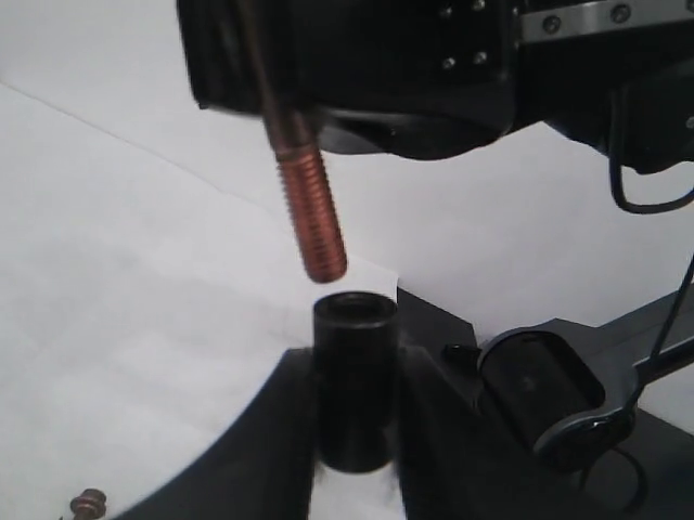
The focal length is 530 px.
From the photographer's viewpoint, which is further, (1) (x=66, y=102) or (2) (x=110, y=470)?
(1) (x=66, y=102)

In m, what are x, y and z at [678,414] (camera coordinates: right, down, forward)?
(0.436, 0.234, 0.713)

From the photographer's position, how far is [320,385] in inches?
4.23

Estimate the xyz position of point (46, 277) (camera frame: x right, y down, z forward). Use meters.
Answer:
(-0.234, 0.032, 0.420)

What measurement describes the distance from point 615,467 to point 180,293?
0.480m

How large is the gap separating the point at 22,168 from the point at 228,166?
209 mm

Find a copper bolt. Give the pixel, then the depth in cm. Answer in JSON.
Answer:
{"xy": [310, 206], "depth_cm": 13.0}

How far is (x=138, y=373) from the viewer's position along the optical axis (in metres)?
0.387

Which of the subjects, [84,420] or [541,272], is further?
[541,272]

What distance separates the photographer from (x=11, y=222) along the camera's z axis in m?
0.452

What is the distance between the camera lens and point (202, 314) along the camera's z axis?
46.4cm

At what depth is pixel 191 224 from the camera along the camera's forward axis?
56.5cm

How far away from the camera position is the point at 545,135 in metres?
0.583

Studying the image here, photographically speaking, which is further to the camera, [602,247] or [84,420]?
[602,247]

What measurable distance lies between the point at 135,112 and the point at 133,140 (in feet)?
0.113

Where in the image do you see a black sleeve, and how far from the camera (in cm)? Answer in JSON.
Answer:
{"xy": [355, 378], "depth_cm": 10.3}

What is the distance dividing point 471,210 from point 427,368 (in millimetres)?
544

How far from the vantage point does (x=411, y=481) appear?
0.094 m

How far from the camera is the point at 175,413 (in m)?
0.375
